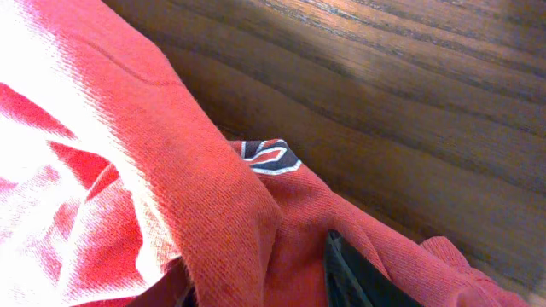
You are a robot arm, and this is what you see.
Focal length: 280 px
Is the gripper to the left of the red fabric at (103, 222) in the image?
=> no
